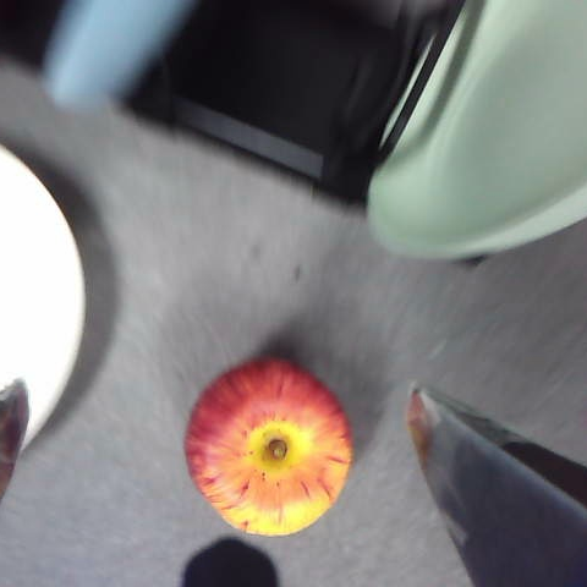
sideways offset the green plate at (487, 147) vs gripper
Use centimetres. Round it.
right: 11
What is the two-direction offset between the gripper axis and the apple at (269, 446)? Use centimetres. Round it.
right: 2, down: 6
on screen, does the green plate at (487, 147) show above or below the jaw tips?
Above
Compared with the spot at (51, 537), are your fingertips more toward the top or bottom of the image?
Top
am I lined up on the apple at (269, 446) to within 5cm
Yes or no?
No
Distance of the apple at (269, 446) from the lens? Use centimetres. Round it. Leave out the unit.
22
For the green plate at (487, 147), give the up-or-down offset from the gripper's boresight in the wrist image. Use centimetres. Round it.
up: 5
